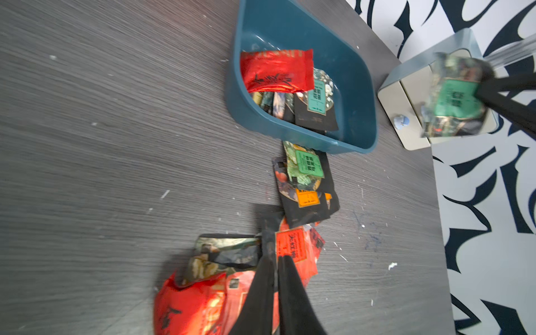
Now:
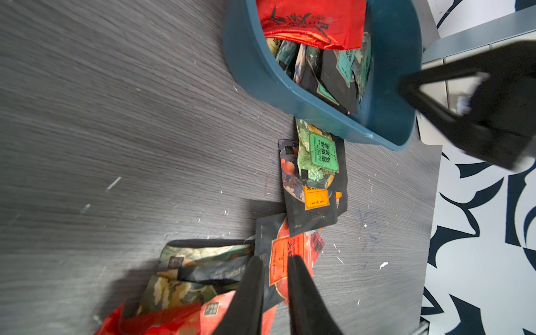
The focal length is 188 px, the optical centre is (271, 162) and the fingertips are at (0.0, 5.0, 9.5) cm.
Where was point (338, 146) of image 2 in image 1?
[321, 158]
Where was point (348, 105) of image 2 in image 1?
[326, 127]
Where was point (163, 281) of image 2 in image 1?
[198, 261]
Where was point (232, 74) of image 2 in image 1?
[233, 118]
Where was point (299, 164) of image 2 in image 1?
[289, 173]
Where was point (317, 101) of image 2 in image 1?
[296, 127]
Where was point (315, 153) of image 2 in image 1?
[301, 164]
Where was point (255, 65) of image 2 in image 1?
[247, 111]
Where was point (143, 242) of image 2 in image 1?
[184, 234]
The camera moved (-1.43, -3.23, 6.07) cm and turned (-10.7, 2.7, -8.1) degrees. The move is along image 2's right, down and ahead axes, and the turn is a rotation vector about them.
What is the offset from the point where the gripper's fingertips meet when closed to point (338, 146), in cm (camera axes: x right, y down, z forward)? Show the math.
In image 1: (321, 158)
Lens distortion: small
Corrected for the turn = (321, 158) rotated by (10.7, -2.7, 8.1) degrees = (315, 129)
Parallax in x = 315 - 338 = -23 px
Pixels from centre = 315 - 271 = 44 px
Depth = (focal length * move right - pixels from centre * move ahead) / parallax = (188 * (-1.43) - 44 * 6.07) / (-23) = (-268.84 - 267.08) / (-23) = -535.92 / (-23) = 23.3 cm
Right of the camera = (x - centre x) * depth / focal length = (338 - 271) * 23.3 / 188 = 8.3 cm
Down from the camera = (y - centre y) * depth / focal length = (146 - 162) * 23.3 / 188 = -2.0 cm
From the fingertips = (right, down, depth) - fingertips = (8.3, -2.0, 23.3) - (0.0, 5.0, 9.5) = (8.3, -7.0, 13.8) cm
Between the fingers? no
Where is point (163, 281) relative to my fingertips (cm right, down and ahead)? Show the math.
In image 1: (198, 261)
Lens distortion: small
Corrected for the turn = (198, 261) rotated by (10.7, -2.7, 8.1) degrees = (183, 210)
Parallax in y = 210 - 281 = -71 px
Pixels from centre = 210 - 162 = 48 px
Depth = (focal length * move down - pixels from centre * move ahead) / parallax = (188 * (-3.23) - 48 * 6.07) / (-71) = (-607.24 - 291.36) / (-71) = -898.6 / (-71) = 12.7 cm
Right of the camera ≈ -7.3 cm
Down from the camera ≈ 7.6 cm
From the fingertips = (right, down, depth) - fingertips = (-7.3, 7.6, 12.7) - (0.0, 5.0, 9.5) = (-7.3, 2.6, 3.2) cm
Between the fingers? no
